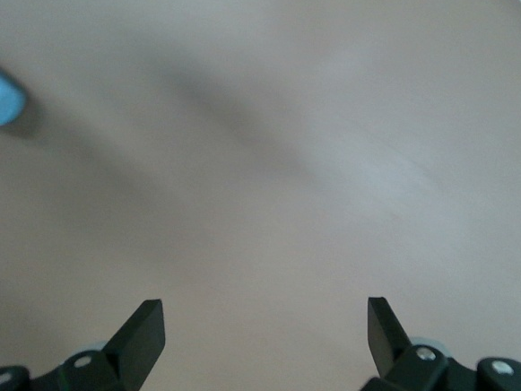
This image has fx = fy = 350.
how far left-right is the cup at (7, 99) relative to the hand
Use a full sentence.
Answer: With respect to the gripper tips, the lateral displacement of the cup at (7, 99) is 321 millimetres to the left.
What's the z-distance of the cup at (7, 99) from the camera? Use a full sentence.
Answer: The camera is separated from the cup at (7, 99) by 409 millimetres.
